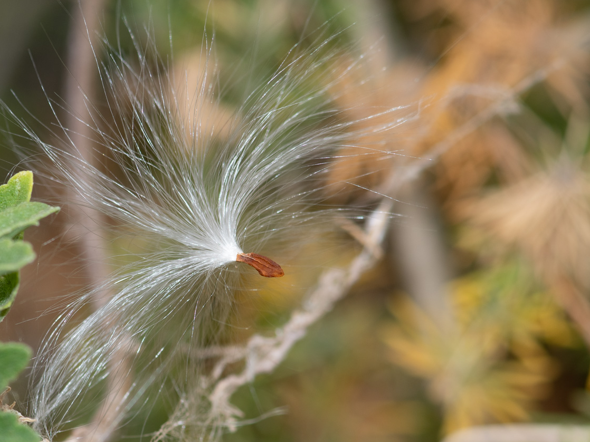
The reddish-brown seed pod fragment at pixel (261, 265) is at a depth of 9 centimeters.
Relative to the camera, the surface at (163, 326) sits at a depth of 10 centimeters.
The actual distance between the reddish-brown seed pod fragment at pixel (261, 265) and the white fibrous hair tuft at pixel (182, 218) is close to 2 centimeters.
